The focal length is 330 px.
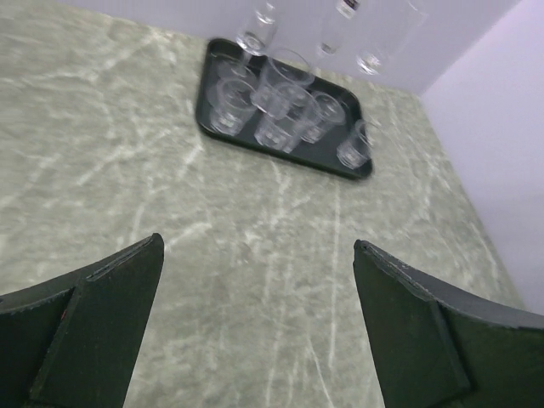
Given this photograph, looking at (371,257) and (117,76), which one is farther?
(117,76)

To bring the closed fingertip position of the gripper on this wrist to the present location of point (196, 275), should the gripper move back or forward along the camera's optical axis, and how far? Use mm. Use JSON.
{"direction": "forward", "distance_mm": 261}

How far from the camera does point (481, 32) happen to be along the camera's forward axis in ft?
2.53

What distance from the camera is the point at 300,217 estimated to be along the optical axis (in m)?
0.52

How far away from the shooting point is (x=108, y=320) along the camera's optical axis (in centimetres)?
10.1

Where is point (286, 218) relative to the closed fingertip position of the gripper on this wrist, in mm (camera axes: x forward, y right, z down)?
(363, 30, 2)

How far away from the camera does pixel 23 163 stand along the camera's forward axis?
386 millimetres

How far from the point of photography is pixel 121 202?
413 millimetres

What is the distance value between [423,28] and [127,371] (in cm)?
85.3

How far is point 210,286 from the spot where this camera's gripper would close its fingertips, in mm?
283

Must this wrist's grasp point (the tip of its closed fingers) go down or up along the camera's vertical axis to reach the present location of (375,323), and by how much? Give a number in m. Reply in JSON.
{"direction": "down", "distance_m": 0.024}

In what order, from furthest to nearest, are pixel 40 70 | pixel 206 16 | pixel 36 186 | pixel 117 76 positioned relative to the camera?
pixel 206 16
pixel 117 76
pixel 40 70
pixel 36 186

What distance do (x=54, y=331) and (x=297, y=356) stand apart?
383mm

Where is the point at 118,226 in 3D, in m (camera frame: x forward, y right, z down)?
(0.398, -0.183, 0.024)

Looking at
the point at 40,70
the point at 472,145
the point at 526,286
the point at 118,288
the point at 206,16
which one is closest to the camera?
the point at 118,288

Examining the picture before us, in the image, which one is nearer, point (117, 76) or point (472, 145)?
point (117, 76)

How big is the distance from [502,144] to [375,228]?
1.339 feet

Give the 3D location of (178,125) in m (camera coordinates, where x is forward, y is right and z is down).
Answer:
(0.509, -0.142, -0.124)

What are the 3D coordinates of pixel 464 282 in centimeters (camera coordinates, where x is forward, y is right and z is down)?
(61.9, 36.4, 14.4)

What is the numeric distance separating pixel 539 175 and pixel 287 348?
637mm

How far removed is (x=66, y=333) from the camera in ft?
0.26

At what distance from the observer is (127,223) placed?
0.41m

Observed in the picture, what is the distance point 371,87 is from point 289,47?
248 mm

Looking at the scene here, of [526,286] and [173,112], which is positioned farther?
[526,286]

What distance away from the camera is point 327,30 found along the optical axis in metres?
0.54

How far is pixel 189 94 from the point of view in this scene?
55.0cm

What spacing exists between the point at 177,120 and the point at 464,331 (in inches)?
20.05
